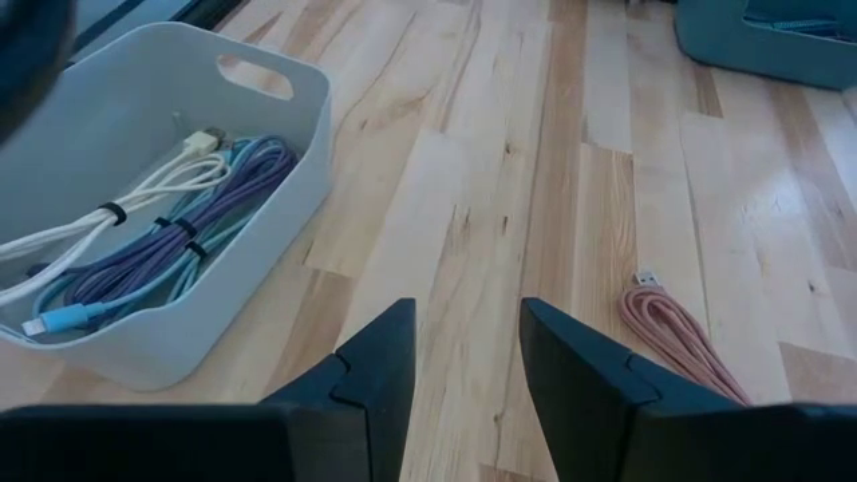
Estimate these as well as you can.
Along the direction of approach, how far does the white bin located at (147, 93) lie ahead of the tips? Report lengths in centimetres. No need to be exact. 21 centimetres
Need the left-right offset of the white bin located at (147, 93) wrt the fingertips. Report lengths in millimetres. left 202 millimetres
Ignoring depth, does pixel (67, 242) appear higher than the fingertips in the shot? yes
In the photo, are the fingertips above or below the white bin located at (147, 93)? below
